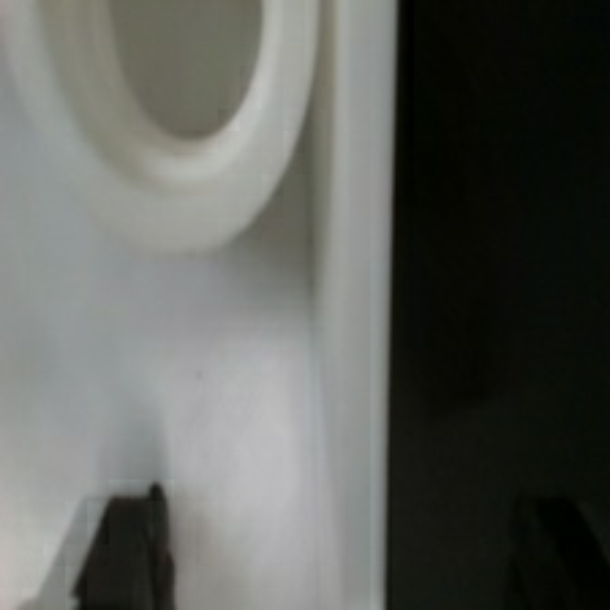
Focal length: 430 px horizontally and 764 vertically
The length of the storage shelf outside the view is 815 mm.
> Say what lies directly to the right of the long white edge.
A plain black area is directly to the right of the white edge.
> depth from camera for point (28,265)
Estimated at 3.0 inches.
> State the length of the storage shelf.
The storage shelf is 815 mm long.
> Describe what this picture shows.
A blurry close-up shows a white surface with a rounded white ring at the upper left, a raised white edge down the middle, a black area on the right, and dark gripper tips at the bottom.
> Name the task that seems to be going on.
Unclear; perhaps moving a gripper over a white surface
